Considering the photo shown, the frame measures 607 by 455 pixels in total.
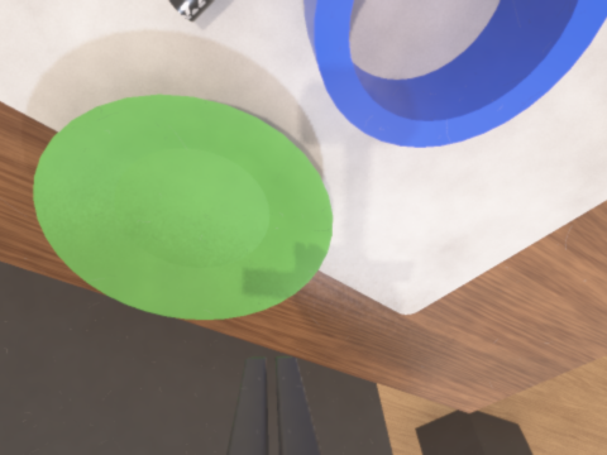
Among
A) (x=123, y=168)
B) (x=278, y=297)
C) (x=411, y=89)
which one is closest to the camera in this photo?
(x=411, y=89)

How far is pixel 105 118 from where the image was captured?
16.9 centimetres

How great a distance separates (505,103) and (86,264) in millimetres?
252

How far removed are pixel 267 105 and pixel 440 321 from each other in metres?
0.255

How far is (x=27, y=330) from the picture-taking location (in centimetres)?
36.4

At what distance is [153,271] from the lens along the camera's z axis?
26.0 centimetres

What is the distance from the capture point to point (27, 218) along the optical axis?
0.757 ft

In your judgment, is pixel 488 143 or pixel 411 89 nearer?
pixel 411 89

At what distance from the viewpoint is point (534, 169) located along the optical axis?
23.9cm

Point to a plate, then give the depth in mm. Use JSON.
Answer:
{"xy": [182, 206], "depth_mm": 229}

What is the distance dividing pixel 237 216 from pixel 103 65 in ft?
0.372

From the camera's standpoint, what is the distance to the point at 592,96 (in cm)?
21.0

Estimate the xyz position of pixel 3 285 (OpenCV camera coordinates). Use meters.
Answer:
(-0.337, 0.065, 0.377)

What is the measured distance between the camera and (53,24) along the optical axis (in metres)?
0.159

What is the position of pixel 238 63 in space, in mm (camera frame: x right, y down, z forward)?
(-33, -81, 179)

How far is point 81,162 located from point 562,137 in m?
0.270

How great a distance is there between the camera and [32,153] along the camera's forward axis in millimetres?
201
